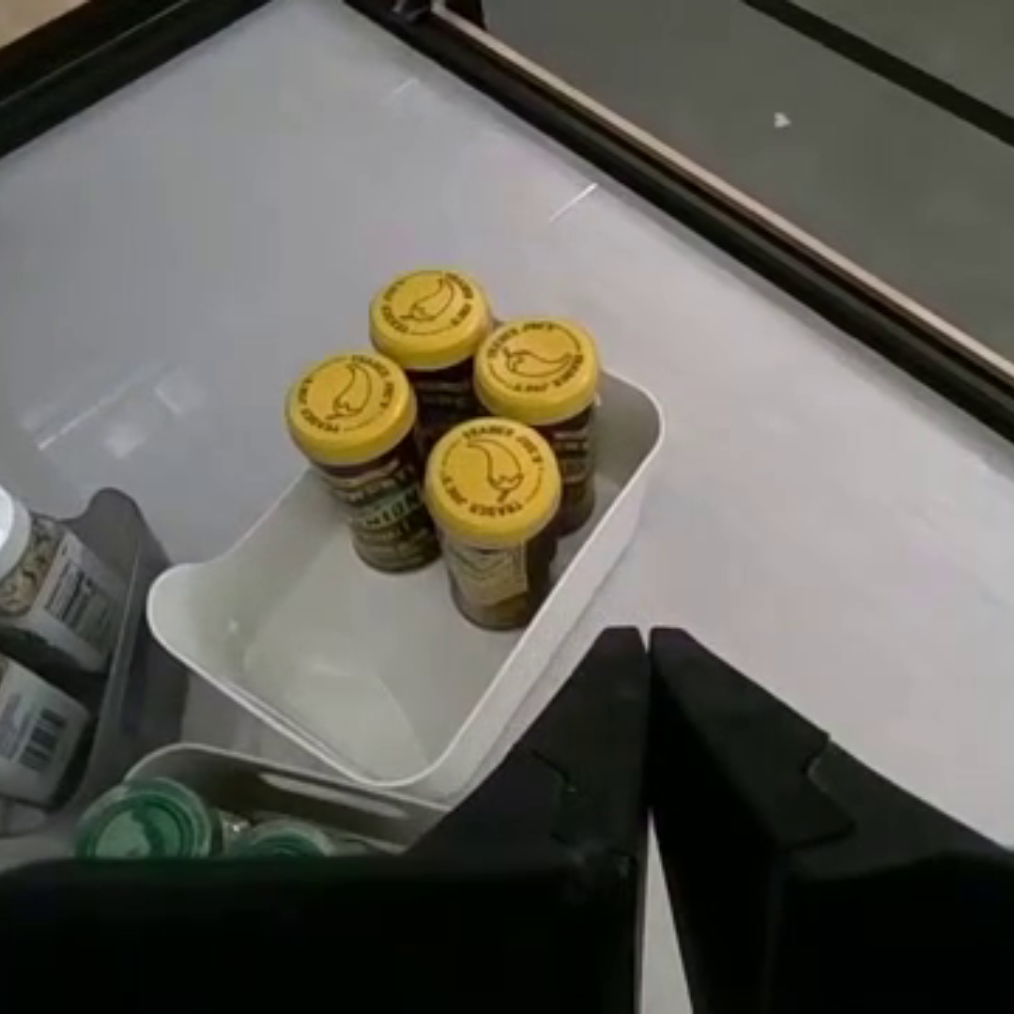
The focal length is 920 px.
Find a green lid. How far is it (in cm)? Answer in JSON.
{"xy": [145, 821], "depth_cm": 28.4}
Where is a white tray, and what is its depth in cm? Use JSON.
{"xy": [339, 646], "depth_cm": 42.3}
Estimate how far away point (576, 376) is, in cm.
35.8
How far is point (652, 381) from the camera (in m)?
0.49
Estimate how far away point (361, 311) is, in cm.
52.6
